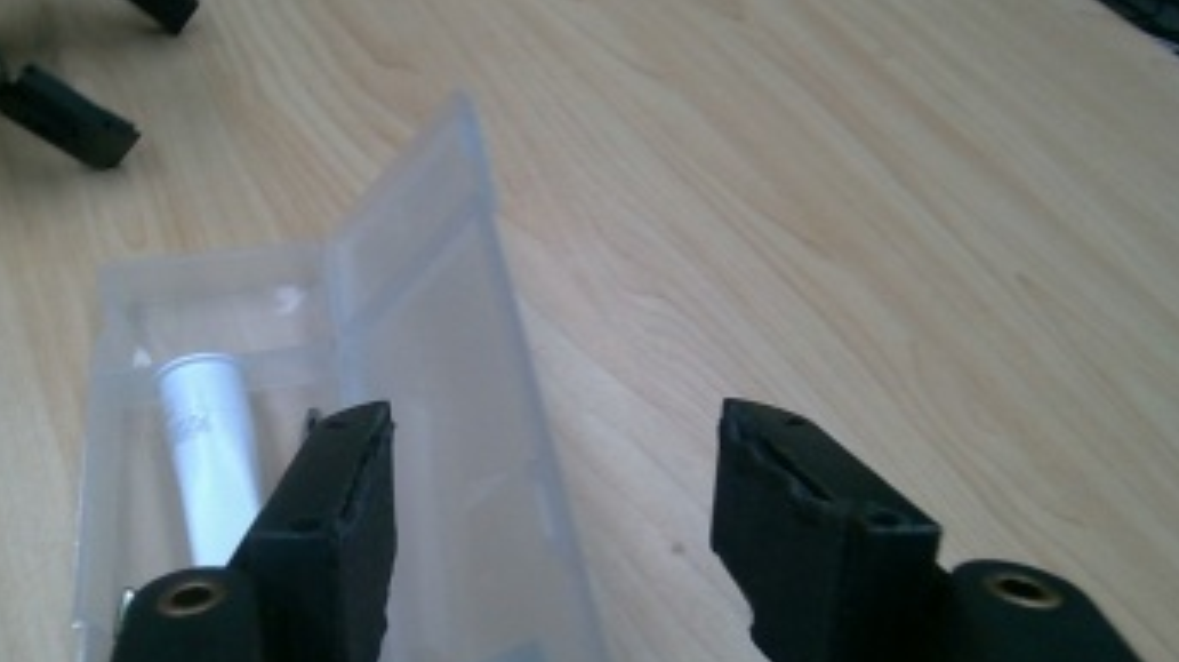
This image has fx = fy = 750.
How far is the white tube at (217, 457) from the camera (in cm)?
19.0
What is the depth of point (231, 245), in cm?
26.8
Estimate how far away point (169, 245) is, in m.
0.265
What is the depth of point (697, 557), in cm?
22.1
